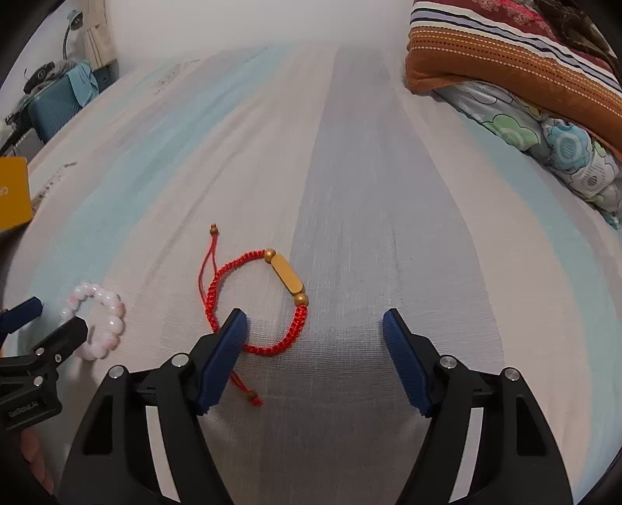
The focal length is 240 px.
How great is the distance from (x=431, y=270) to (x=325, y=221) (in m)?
0.086

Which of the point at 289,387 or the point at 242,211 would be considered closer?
the point at 289,387

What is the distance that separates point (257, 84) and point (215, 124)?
0.202 metres

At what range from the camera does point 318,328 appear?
0.424 feet

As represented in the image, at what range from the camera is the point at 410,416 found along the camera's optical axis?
0.325 feet

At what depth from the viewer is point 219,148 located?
9.58 inches

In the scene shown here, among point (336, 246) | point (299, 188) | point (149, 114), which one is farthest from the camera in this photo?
point (149, 114)

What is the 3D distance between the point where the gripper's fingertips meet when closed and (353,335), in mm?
22

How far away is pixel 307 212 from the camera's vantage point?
0.603 feet

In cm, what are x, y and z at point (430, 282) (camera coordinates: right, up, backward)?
(7.7, -2.0, -15.0)

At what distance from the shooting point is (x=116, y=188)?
0.202 meters

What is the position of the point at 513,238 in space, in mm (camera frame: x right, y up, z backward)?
(199, 15, -183)

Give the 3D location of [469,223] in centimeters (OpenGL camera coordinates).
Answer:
(14.0, 2.7, -18.9)

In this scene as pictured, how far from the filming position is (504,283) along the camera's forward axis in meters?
0.151

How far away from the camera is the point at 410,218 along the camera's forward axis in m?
0.186

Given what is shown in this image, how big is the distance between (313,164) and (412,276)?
0.470 feet

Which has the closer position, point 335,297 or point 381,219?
point 335,297

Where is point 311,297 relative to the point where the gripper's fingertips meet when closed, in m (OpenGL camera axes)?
(-0.005, 0.010, -0.011)

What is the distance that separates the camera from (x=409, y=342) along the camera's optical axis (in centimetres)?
8.7

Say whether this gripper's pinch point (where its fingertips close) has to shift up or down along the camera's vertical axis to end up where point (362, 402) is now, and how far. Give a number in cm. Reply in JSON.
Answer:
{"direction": "down", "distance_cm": 4.0}

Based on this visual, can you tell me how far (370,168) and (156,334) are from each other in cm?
23.2

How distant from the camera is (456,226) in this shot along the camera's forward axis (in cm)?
18.5

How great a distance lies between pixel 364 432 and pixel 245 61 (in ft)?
2.692

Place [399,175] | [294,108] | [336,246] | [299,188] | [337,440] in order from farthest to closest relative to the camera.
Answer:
[294,108], [399,175], [299,188], [336,246], [337,440]

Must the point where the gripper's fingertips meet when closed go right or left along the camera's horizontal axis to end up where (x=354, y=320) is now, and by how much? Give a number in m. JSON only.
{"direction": "right", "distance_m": 0.020}

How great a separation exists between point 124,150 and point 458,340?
0.470 m

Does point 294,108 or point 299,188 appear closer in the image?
point 299,188
